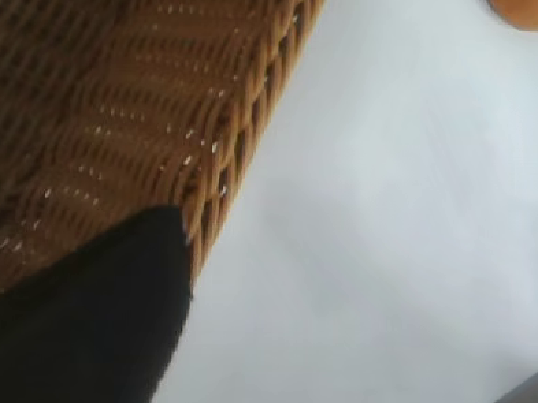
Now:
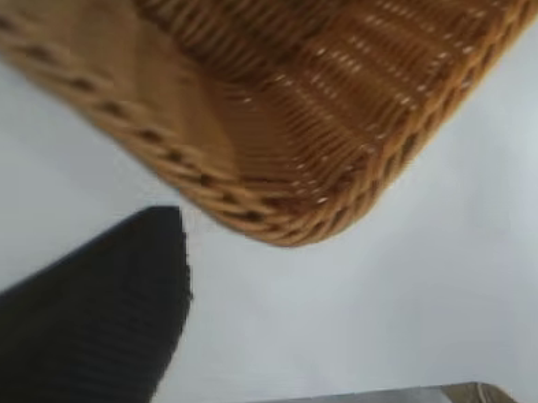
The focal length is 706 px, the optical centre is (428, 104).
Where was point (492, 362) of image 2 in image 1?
out of view
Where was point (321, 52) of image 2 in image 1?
[47, 194]
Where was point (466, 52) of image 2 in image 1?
[213, 150]
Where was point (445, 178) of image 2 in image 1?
[274, 252]
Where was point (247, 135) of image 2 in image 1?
out of view
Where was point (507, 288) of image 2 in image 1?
[384, 331]
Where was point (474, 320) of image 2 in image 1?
[359, 379]
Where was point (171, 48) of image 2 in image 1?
out of view
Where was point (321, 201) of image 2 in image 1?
out of view
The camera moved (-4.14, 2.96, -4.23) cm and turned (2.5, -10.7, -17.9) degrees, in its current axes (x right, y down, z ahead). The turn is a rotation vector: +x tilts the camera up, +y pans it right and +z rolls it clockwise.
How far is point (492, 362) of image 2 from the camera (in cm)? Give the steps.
In image 1: out of view, so can't triangulate
Estimated depth ~ 45.0 cm
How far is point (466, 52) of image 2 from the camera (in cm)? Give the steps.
In image 1: (213, 150)
Lens distortion: small
Corrected for the turn = (213, 150) rotated by (-2.5, 10.7, 17.9) degrees = (340, 132)
Parallax in x = 340 - 466 = -126 px
Pixels from centre = 340 - 428 = -88 px
Depth = (focal length * move right - pixels from centre * move ahead) / parallax = (706 * (-4.14) - (-88) * (-4.23)) / (-126) = (-2922.84 - 372.24) / (-126) = -3295.08 / (-126) = 26.2 cm
